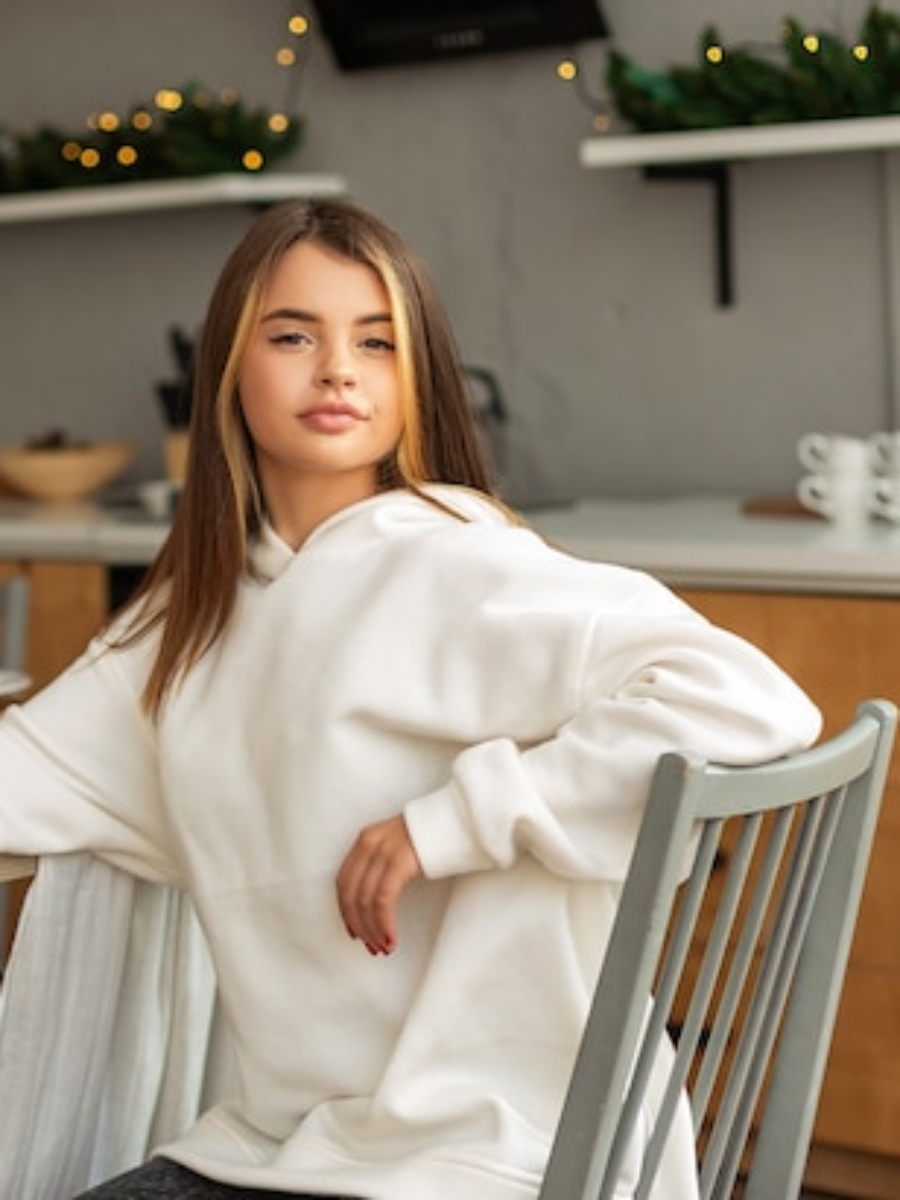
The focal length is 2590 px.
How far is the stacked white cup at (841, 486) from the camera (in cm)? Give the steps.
Opposite edges: (838, 434), (838, 527)
Real size ≈ 11.8 cm
Size in the image = 527 − 434 = 93 px
Depth = focal length × real size / size in the image = 2590 × 11.8 / 93 = 328.6 cm
